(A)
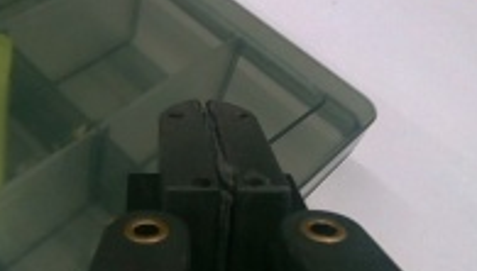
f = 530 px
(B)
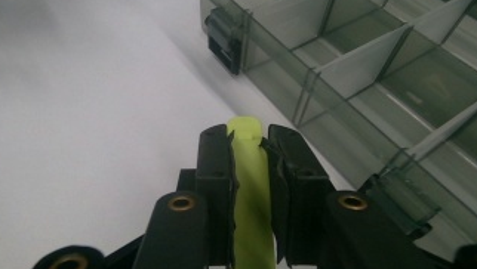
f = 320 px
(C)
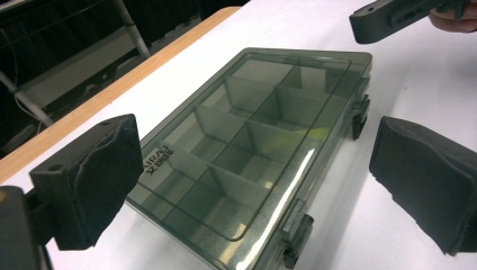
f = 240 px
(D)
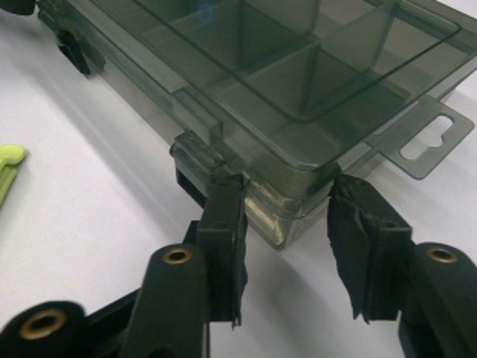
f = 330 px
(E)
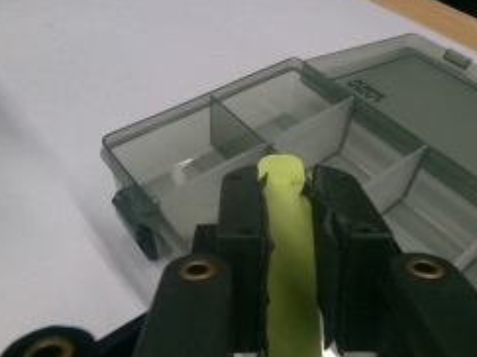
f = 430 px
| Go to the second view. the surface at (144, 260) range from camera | 5 centimetres. |
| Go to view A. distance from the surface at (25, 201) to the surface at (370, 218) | 12 centimetres. |
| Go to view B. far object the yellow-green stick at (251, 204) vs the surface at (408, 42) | The surface at (408, 42). |
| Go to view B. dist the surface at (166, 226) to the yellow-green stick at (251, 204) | 3 centimetres. |
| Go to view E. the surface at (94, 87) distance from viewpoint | 30 centimetres. |
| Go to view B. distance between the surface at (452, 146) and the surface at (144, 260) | 17 centimetres. |
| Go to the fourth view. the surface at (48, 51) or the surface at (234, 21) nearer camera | The surface at (234, 21). |
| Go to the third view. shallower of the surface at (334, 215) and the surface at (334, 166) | The surface at (334, 215). |
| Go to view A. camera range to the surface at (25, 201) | 13 centimetres. |
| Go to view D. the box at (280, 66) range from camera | 13 centimetres. |
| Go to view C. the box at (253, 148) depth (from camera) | 21 centimetres. |
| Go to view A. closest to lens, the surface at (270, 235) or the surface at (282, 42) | The surface at (270, 235). |
